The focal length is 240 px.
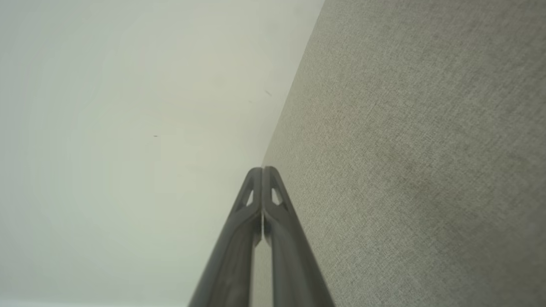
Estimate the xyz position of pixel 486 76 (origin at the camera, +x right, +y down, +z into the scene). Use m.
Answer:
(0.120, -0.043, 0.136)

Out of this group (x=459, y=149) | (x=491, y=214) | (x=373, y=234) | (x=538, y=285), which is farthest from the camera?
(x=373, y=234)

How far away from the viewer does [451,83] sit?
0.512 ft

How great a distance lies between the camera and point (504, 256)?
0.108 meters

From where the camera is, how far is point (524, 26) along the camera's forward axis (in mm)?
123

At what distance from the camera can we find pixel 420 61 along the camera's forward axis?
18.2 centimetres

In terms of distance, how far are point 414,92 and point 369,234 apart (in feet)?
0.374

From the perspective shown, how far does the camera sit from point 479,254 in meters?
0.118

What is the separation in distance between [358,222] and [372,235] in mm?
19

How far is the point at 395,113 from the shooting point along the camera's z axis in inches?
7.59

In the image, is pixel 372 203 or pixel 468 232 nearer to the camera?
pixel 468 232

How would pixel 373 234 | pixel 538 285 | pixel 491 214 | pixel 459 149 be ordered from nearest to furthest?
pixel 538 285
pixel 491 214
pixel 459 149
pixel 373 234

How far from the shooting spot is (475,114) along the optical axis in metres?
0.137

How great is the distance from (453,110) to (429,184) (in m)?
0.048

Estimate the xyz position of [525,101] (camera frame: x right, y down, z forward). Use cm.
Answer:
(12.3, -2.6, 11.6)

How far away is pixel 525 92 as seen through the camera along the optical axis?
0.382 feet

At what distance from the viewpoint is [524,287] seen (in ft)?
0.322

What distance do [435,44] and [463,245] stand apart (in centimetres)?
13.6

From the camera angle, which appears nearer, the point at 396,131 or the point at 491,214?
the point at 491,214

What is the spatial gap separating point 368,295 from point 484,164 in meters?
0.121

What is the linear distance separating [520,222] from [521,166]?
26 mm

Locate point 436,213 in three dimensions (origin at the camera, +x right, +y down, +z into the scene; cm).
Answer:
(10.0, 3.7, 14.5)

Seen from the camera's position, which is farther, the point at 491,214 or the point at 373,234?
the point at 373,234
